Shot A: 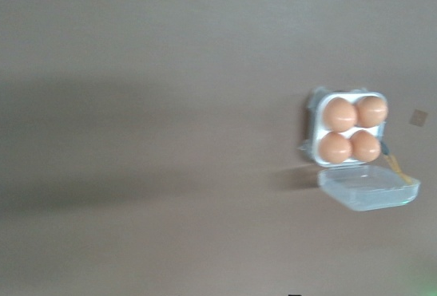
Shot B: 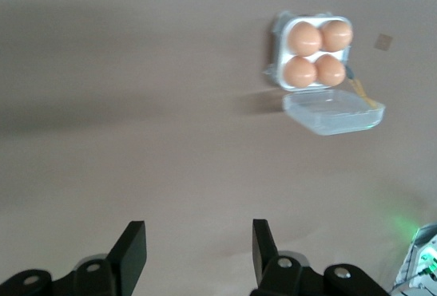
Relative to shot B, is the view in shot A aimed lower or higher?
higher

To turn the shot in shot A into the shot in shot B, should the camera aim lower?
yes

